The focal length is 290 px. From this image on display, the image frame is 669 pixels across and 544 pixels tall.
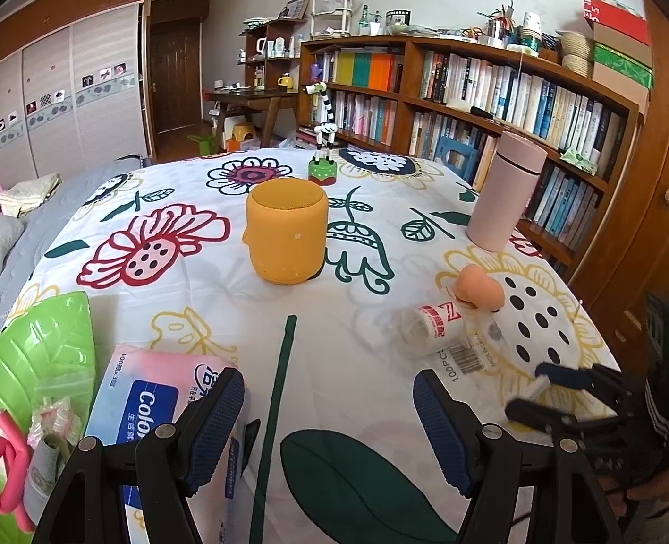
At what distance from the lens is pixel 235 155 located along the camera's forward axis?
52.3 centimetres

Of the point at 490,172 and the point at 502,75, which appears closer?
the point at 490,172

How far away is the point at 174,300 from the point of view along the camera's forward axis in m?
0.239

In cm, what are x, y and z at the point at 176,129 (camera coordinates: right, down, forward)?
(-253.5, -237.6, 382.7)

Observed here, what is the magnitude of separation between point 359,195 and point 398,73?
971mm

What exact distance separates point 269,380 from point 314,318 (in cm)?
6.8

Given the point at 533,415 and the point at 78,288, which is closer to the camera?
the point at 533,415

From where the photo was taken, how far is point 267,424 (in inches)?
6.68

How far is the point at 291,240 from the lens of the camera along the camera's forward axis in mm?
229

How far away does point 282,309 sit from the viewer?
246 mm

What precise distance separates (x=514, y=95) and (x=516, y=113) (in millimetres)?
62

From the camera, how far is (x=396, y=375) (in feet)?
0.684

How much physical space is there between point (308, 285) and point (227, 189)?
9.36 inches

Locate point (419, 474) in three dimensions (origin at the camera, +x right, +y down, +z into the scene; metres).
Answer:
(0.057, 0.131, 0.151)

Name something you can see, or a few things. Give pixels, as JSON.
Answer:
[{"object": "pink-and-blue soft tissue pack", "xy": [156, 419]}, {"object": "green leaf-shaped plastic tray", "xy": [38, 352]}]

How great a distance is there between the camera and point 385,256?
31.6 centimetres

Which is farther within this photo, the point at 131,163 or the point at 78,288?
the point at 131,163

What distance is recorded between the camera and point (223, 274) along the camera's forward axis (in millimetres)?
270
